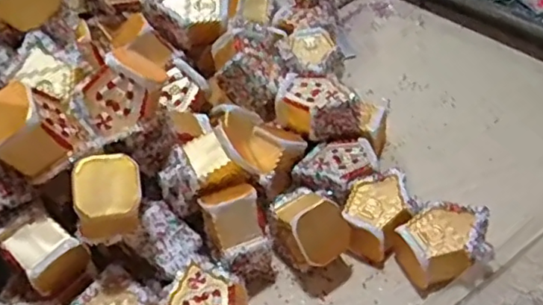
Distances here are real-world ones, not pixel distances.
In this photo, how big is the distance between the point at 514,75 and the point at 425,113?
12.7 cm

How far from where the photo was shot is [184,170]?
49.3 cm

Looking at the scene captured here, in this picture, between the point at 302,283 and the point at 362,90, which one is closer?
the point at 302,283

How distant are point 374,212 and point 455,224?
2.86 inches

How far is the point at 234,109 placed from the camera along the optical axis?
57.7 cm

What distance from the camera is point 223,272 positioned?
471mm

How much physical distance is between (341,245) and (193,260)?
0.410 ft

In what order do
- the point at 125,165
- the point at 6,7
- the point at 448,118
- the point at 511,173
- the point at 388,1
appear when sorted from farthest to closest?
the point at 388,1, the point at 448,118, the point at 511,173, the point at 6,7, the point at 125,165

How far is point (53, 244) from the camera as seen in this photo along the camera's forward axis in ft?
1.494

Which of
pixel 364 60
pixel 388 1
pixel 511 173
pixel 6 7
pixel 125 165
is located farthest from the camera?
pixel 388 1

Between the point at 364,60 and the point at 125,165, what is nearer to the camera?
the point at 125,165

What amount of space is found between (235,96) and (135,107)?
5.55 inches

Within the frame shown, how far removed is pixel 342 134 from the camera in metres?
0.568

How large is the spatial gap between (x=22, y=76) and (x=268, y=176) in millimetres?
225

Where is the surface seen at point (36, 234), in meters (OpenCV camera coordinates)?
(-0.176, 0.062, 0.453)

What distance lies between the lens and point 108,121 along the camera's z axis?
19.29 inches

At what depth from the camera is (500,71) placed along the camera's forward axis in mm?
663

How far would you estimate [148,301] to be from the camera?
0.464 m

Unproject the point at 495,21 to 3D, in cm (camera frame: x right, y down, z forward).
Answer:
(30.6, -17.8, 72.2)

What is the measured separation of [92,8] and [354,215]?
401 mm

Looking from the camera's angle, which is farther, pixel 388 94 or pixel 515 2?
pixel 515 2

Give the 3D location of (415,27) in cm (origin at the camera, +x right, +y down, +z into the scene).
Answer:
(20.7, -17.8, 77.1)

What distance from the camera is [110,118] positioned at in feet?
1.603
